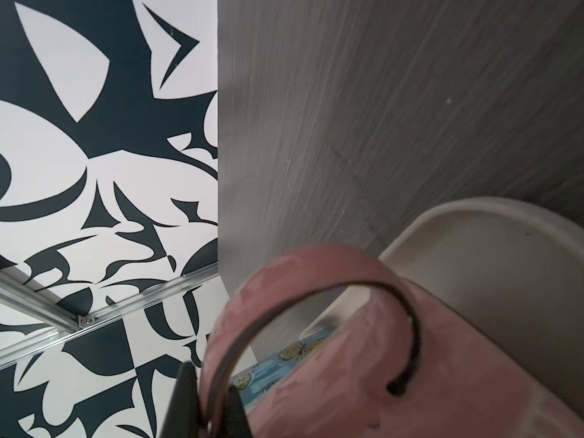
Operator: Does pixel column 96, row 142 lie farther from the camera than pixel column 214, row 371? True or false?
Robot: true
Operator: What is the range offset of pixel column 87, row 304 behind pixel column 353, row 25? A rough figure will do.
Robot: 47 cm more distance.
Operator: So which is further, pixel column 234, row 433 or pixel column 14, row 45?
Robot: Pixel column 14, row 45 sits farther back.
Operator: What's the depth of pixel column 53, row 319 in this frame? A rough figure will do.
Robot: It's 53 cm away.
